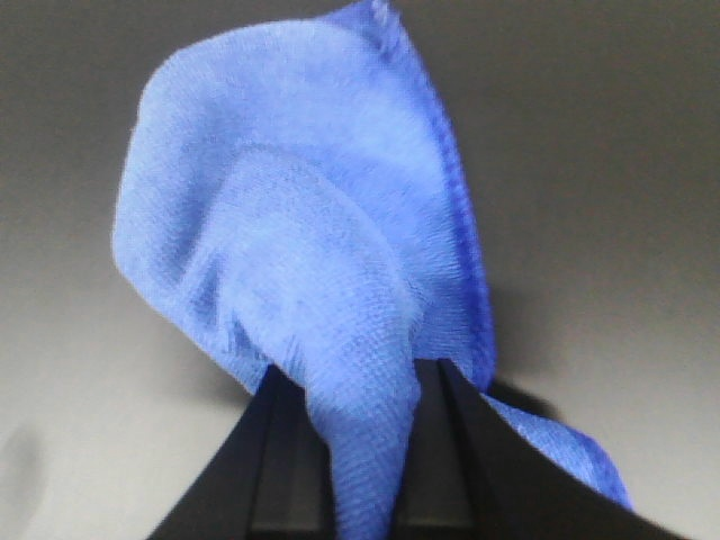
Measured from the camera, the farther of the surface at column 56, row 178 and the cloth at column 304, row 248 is the surface at column 56, row 178.
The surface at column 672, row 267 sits 0.166 m from the camera.
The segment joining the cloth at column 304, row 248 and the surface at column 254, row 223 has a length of 0.013 m.
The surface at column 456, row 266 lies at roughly 0.151 m from the camera.
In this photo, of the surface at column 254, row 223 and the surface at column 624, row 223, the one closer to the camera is the surface at column 254, row 223.
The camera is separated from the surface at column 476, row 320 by 0.150 m.
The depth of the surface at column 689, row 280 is 0.165 m.
